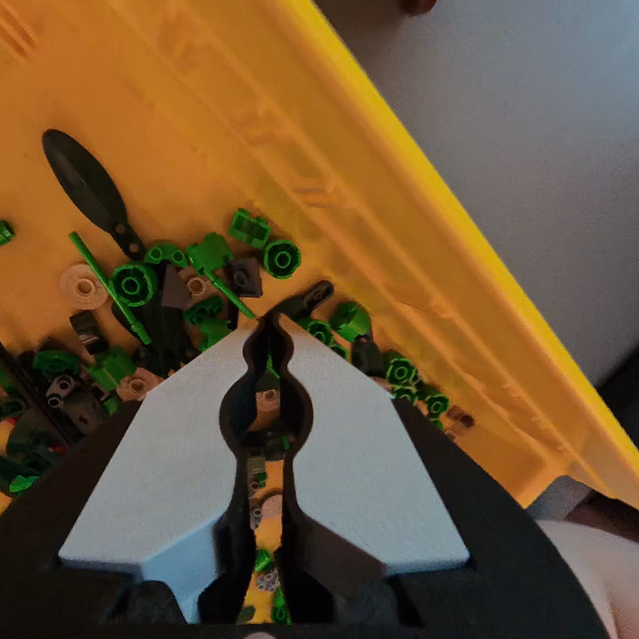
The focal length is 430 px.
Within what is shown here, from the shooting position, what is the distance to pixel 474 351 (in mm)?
149

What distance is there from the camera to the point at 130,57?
0.13 m

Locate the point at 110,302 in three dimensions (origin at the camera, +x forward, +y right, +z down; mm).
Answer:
(163, -83, -6)

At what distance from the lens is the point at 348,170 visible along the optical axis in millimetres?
101

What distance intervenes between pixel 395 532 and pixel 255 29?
8.7 centimetres

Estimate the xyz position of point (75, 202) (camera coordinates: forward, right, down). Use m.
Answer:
(0.148, -0.086, -0.041)

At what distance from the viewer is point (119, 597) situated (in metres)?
0.05

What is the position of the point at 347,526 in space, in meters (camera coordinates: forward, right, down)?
(0.067, 0.004, 0.033)

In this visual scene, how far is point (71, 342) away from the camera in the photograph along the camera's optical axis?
16.1cm

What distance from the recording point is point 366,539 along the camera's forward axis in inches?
2.57

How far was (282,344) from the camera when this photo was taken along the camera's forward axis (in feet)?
0.40

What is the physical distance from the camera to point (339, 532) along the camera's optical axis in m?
0.07

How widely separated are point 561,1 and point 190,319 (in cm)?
20.2

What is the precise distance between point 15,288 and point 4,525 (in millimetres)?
115

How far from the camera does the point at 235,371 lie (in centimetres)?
10.3
